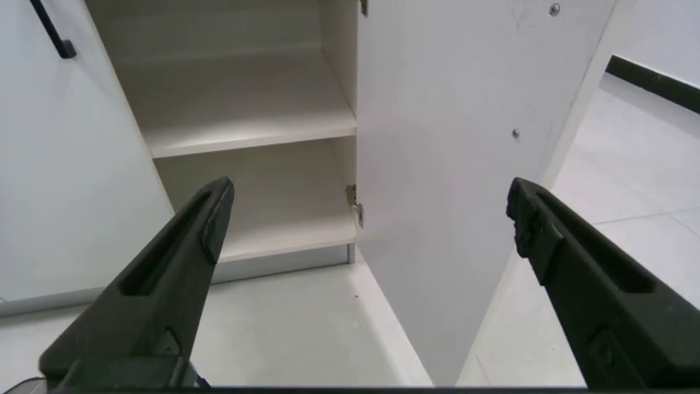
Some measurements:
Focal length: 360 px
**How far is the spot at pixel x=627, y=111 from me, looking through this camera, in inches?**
54.9 inches

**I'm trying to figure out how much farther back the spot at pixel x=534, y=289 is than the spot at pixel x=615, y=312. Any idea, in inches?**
29.0 inches

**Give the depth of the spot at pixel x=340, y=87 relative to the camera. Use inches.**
30.8 inches

